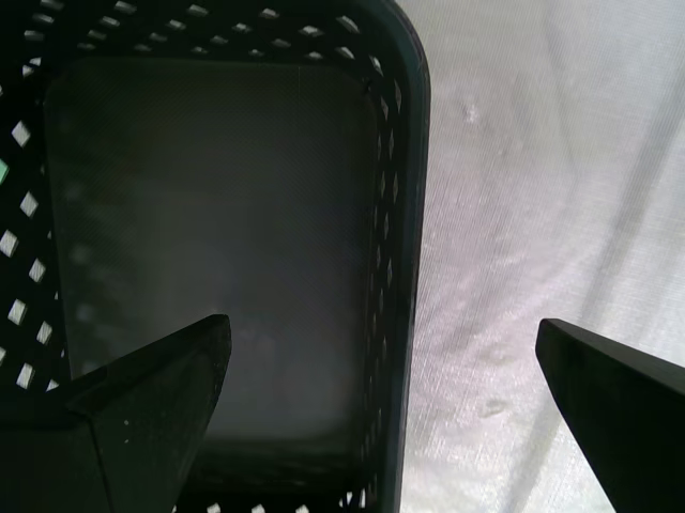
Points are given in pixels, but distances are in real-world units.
I'm wondering how far point (141, 330) is from point (282, 83).
Estimated: 4.4 inches.

Point (182, 358) or point (57, 451), which one's closer?
Closer: point (57, 451)

For the log: distance between point (182, 358) and point (57, 451)?
~1.2 inches

which is nearer, point (519, 367) or point (282, 83)
Should be point (282, 83).

point (328, 350) further than 10 inches from cam
Yes or no?
no

Please tell me the depth of point (141, 330) as seen from the camera.
About 6.6 inches.

